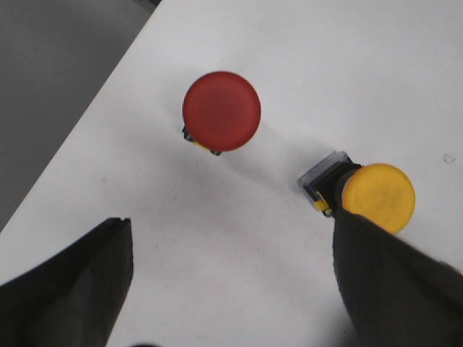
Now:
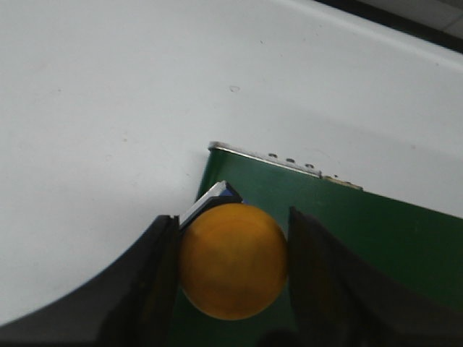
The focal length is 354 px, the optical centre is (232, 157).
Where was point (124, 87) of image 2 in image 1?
[328, 126]
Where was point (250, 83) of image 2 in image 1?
out of view
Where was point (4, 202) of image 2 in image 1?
[168, 225]
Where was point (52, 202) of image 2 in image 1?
[217, 239]
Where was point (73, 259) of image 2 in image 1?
[224, 307]
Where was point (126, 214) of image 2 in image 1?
[289, 274]
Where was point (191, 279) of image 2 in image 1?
moved
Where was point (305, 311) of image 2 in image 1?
on the gripper
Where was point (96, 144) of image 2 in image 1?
[279, 185]
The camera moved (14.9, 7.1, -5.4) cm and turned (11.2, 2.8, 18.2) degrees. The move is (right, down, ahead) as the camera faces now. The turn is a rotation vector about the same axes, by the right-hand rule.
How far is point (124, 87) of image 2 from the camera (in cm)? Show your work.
In image 1: (328, 126)
Lens distortion: small
Corrected for the turn = (328, 126) rotated by (-11.2, -2.8, -18.2) degrees = (306, 169)
Shift in x = 306 - 124 = 182 px
Pixels from centre = 306 - 232 = 74 px
Depth = (focal length · move right - pixels from centre · move ahead) / shift = (354 · 14.9 - 74 · (-5.4)) / 182 = (5274.6 - (-399.6)) / 182 = 5674.2 / 182 = 31.2 cm
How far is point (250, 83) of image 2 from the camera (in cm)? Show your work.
In image 1: out of view, so can't triangulate
Depth by eye ≈ 33.3 cm
